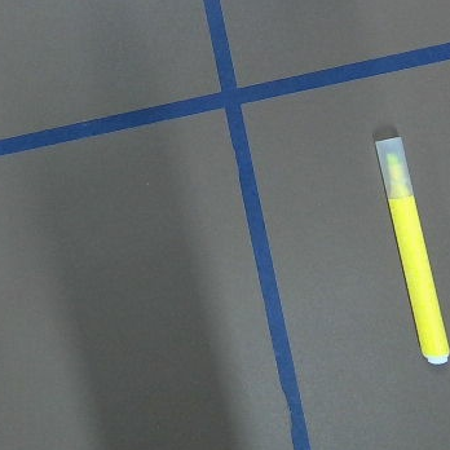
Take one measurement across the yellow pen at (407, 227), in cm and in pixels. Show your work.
Real size ~ 13.4 cm
Opposite edges: (387, 138), (438, 364)
Size in the image = sqrt((438 - 387)**2 + (364 - 138)**2) = 232 px
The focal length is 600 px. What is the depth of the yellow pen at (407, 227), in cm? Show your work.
Depth = focal length * real size / size in the image = 600 * 13.4 / 232 = 34.7 cm
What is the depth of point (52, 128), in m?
0.382
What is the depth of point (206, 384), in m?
0.368
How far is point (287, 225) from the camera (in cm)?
36.6
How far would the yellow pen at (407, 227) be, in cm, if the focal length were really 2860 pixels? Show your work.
Depth = focal length * real size / size in the image = 2860 * 13.4 / 232 = 165.2 cm
